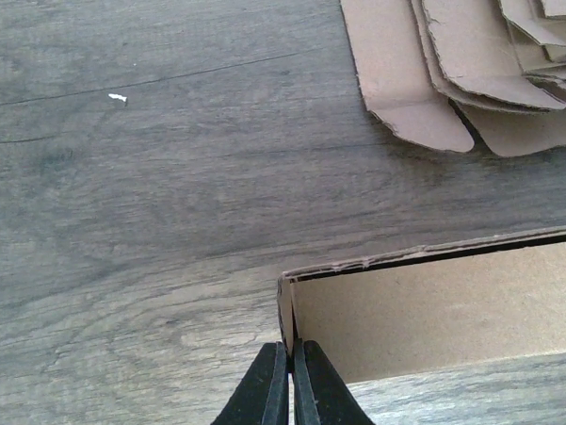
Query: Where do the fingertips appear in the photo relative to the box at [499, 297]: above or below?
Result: below
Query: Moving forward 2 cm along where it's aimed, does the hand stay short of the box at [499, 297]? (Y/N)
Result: N
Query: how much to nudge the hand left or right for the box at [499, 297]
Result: right 5.6 cm
